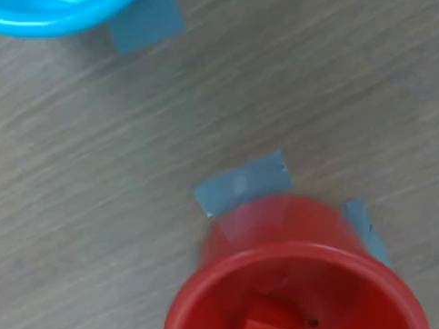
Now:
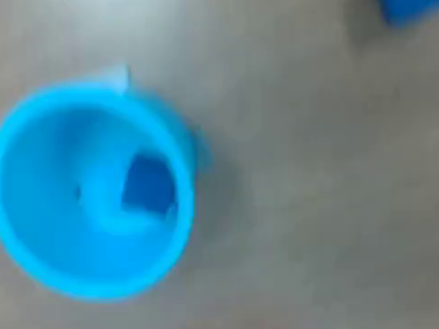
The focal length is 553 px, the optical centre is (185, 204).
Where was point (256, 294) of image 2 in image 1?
[298, 89]
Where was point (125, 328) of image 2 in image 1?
[117, 171]
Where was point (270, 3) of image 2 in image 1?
out of view
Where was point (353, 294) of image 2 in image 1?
out of view
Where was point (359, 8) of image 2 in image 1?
out of view
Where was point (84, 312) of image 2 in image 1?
[57, 154]
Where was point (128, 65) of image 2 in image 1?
out of view
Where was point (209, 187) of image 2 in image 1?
out of view
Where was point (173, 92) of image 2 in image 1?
out of view
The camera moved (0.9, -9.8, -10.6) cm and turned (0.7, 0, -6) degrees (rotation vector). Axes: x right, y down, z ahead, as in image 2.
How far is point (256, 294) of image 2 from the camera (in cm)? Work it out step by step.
In image 1: (298, 89)
Lens distortion: small
Without the rotation = (298, 89) rotated by (-0.7, 0, 6) degrees = (309, 108)
Shift in y = 108 - 294 = -186 px
Pixels from centre = 108 - 204 = -96 px
Depth = (focal length * move down - pixels from centre * move ahead) / shift = (553 * (-9.8) - (-96) * (-10.6)) / (-186) = (-5419.4 - 1017.6) / (-186) = -6437 / (-186) = 34.6 cm
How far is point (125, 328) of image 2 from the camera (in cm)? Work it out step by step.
In image 1: (117, 171)
Lens distortion: small
Without the rotation = (117, 171) rotated by (-0.7, 0, 6) degrees = (121, 171)
Shift in y = 171 - 328 = -157 px
Pixels from centre = 171 - 204 = -33 px
Depth = (focal length * move down - pixels from centre * move ahead) / shift = (553 * (-9.8) - (-33) * (-10.6)) / (-157) = (-5419.4 - 349.8) / (-157) = -5769.2 / (-157) = 36.7 cm
